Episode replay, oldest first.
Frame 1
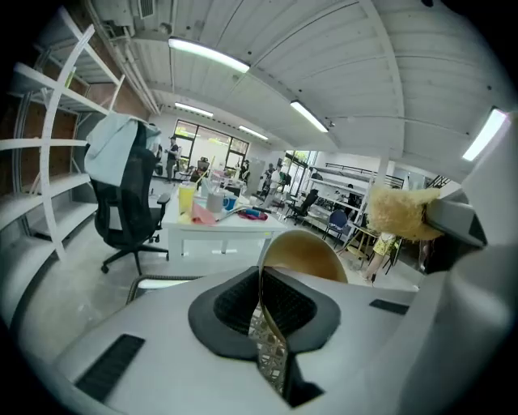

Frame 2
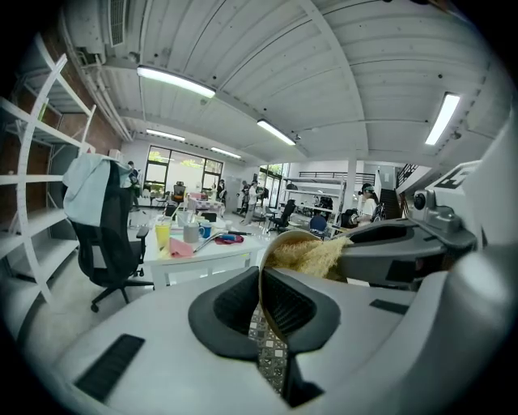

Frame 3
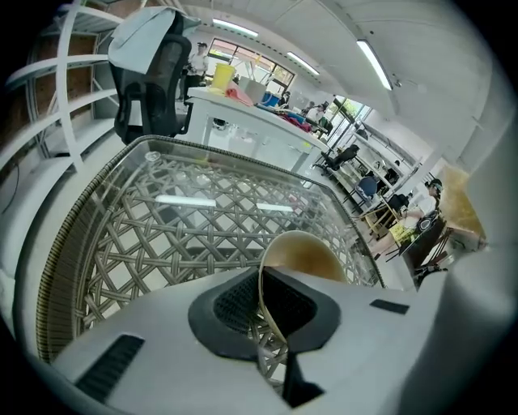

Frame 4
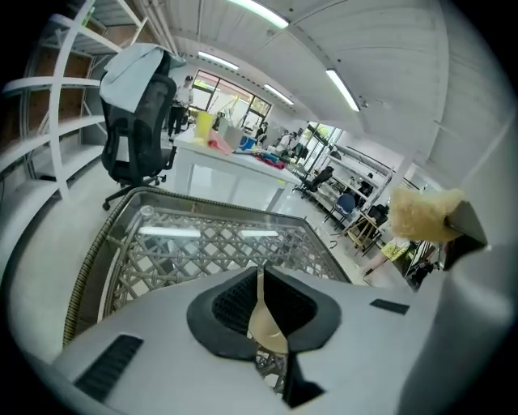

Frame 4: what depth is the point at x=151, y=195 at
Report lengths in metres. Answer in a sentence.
Along the camera's viewing axis, the point at x=151, y=195 is 0.25 meters out.
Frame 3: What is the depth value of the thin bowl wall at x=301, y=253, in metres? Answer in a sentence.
The depth of the thin bowl wall at x=301, y=253 is 0.14 meters.
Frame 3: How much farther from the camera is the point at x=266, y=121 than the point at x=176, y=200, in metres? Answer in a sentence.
From the camera, the point at x=266, y=121 is more distant than the point at x=176, y=200 by 0.21 meters.
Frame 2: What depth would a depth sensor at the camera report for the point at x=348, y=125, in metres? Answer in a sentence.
The camera sees the point at x=348, y=125 at a depth of 1.94 meters.
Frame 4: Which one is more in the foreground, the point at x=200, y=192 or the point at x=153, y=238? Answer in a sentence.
Of the point at x=200, y=192 and the point at x=153, y=238, the camera is closer to the point at x=153, y=238.
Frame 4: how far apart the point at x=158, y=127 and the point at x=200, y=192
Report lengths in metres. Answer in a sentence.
Measured in 3D, the distance from the point at x=158, y=127 to the point at x=200, y=192 is 0.98 meters.
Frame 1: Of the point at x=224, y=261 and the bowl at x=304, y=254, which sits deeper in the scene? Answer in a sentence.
In terms of distance to the camera, between the point at x=224, y=261 and the bowl at x=304, y=254 the larger belongs to the point at x=224, y=261.
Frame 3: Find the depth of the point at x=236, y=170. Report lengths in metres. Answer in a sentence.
The range from the camera to the point at x=236, y=170 is 0.27 meters.
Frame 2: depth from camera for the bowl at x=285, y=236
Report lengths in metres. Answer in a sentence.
Seen from the camera, the bowl at x=285, y=236 lies at a depth of 0.13 meters.
